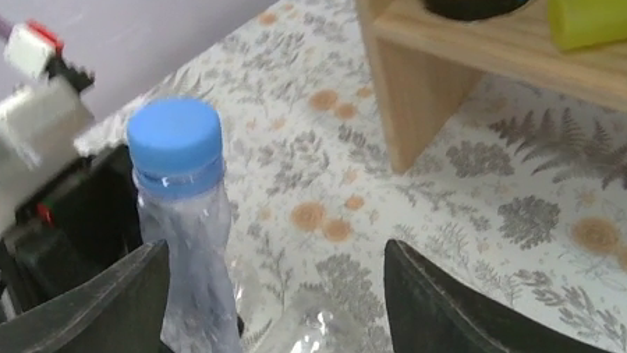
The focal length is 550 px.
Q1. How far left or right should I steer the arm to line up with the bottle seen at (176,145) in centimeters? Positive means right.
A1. -3.2

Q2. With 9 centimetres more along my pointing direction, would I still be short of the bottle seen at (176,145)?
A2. no

